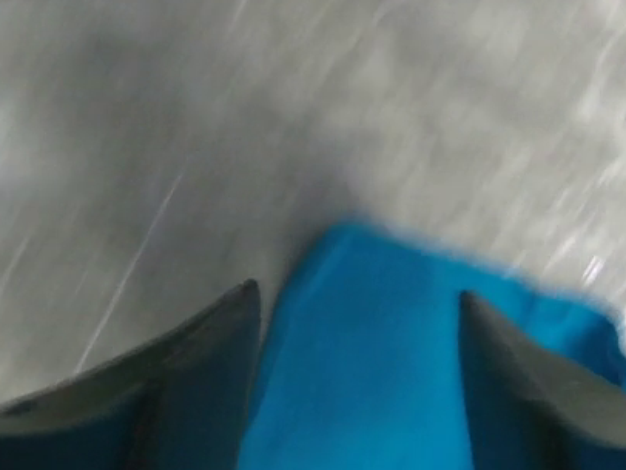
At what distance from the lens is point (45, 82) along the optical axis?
126 mm

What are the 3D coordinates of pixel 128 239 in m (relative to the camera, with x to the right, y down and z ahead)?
(-0.042, 0.001, 0.144)

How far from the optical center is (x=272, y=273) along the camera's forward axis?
0.159 meters

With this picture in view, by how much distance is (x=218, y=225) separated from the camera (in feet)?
0.491

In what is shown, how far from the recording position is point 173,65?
0.435 ft

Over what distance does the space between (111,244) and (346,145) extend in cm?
6.0

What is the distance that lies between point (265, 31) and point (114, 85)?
34mm

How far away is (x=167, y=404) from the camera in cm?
9.1

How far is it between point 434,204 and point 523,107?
38 millimetres

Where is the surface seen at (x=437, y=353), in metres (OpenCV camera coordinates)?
(0.040, 0.038, 0.190)

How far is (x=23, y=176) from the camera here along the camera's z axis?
0.132 metres

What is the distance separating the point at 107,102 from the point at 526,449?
105 millimetres

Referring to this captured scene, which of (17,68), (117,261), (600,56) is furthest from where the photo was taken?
(600,56)

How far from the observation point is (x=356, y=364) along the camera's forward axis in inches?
7.10

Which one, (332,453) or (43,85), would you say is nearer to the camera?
(43,85)

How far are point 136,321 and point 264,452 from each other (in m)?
0.059

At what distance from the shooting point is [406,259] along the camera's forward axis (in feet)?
0.564

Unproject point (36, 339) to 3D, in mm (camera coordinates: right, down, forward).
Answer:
(-63, 24, 146)

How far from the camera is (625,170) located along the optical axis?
18.8 centimetres

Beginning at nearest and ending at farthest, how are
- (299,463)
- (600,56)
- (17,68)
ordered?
1. (17,68)
2. (600,56)
3. (299,463)

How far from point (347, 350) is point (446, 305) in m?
0.034

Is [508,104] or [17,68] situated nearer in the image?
[17,68]
